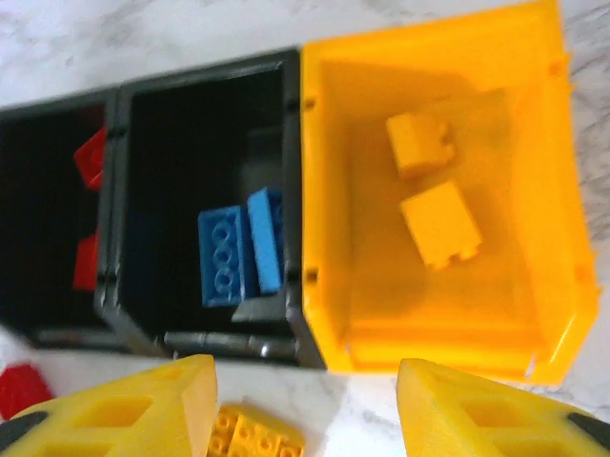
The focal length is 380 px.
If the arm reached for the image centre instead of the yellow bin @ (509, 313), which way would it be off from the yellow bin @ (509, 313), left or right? Left.
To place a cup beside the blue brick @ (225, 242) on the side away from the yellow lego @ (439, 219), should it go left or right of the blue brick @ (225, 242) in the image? Left.
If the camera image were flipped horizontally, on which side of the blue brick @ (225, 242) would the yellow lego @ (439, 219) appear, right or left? Left.
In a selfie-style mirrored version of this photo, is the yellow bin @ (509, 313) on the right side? No.
